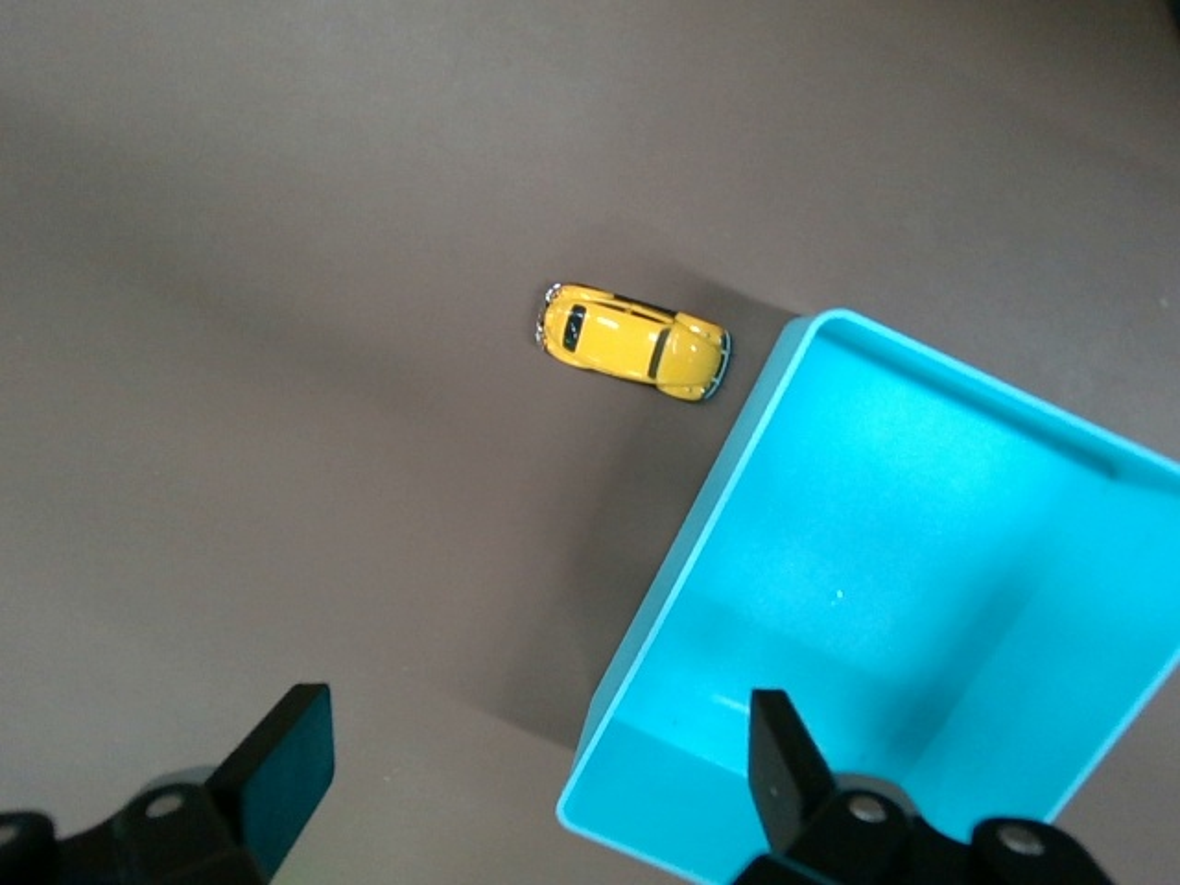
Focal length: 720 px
What's the overall length of the yellow beetle car located at column 596, row 330, in meters? 0.112
What would you say the width of the yellow beetle car located at column 596, row 330 is, in meters? 0.044
Estimate the camera's range to the turquoise bin located at column 915, row 548. Measure in meters. 0.445
How far does the turquoise bin located at column 915, row 548 sit from the yellow beetle car located at column 596, row 330, in meters? 0.242
